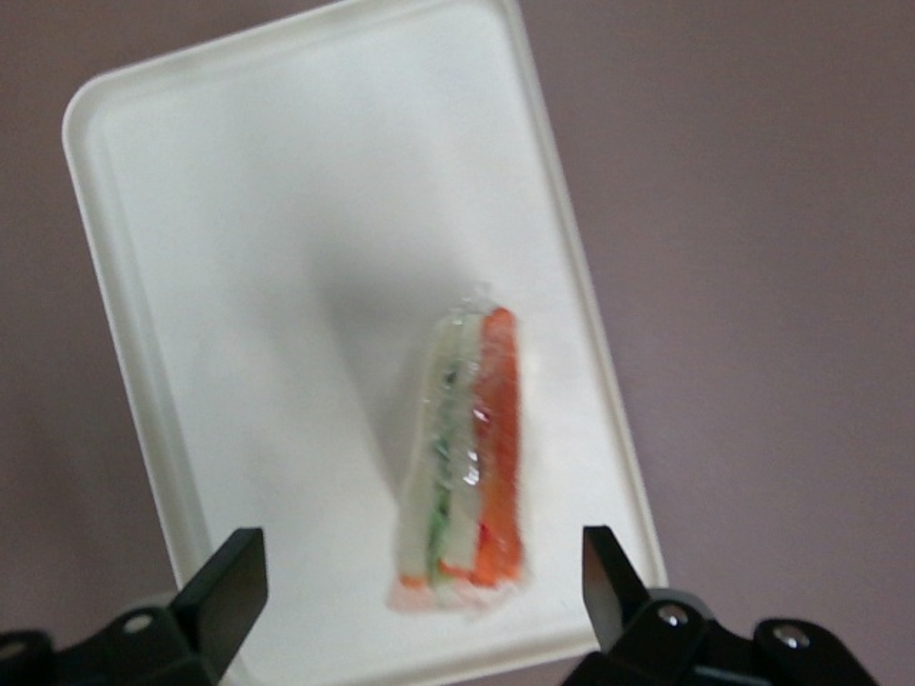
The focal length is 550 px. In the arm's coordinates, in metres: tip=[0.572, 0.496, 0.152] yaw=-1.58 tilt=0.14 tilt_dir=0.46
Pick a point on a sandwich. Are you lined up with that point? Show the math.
Sandwich: at (461, 458)
Where the gripper would land: (454, 466)
Error right in the image: about 0.003 m
Error up in the image: about 0.002 m
Image right, in the arm's axes = (cos(yaw), sin(yaw)) = (cos(-1.58), sin(-1.58)) = (-0.009, -1.000)
Image up, in the arm's axes = (-sin(yaw), cos(yaw)) = (1.000, -0.009)
Move = error right * image right + error up * image up = 0.003 * (-0.009, -1.000) + 0.002 * (1.000, -0.009) = (0.002, -0.003) m
Goal = tip + move = (0.572, 0.496) + (0.002, -0.003) = (0.574, 0.493) m
Distance to move = sqrt(0.002^2 + (-0.003)^2) = 0.004 m
Lined up (within 0.02 m)? 0.004 < 0.02, so yes
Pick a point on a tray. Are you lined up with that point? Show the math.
Tray: at (259, 215)
Where the gripper would land: (454, 466)
Error right in the image: about -0.116 m
Error up in the image: about 0.129 m
Image right, in the arm's axes = (cos(yaw), sin(yaw)) = (cos(-1.58), sin(-1.58)) = (-0.009, -1.000)
Image up, in the arm's axes = (-sin(yaw), cos(yaw)) = (1.000, -0.009)
Move = error right * image right + error up * image up = -0.116 * (-0.009, -1.000) + 0.129 * (1.000, -0.009) = (0.130, 0.115) m
Goal = tip + move = (0.572, 0.496) + (0.130, 0.115) = (0.702, 0.611) m
Distance to move = sqrt(0.130^2 + 0.115^2) = 0.174 m
Lined up (within 0.02 m)? 0.174 >= 0.02, so no
